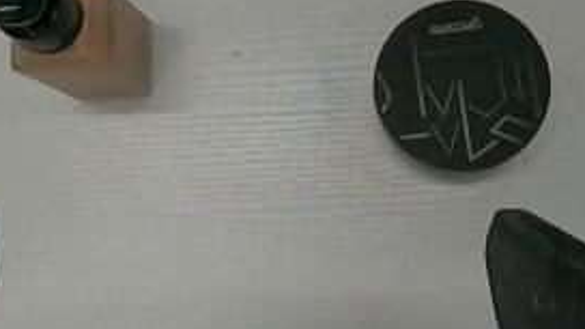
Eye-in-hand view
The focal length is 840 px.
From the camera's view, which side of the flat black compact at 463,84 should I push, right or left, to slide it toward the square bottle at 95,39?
right

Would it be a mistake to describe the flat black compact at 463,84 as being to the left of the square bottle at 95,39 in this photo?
yes

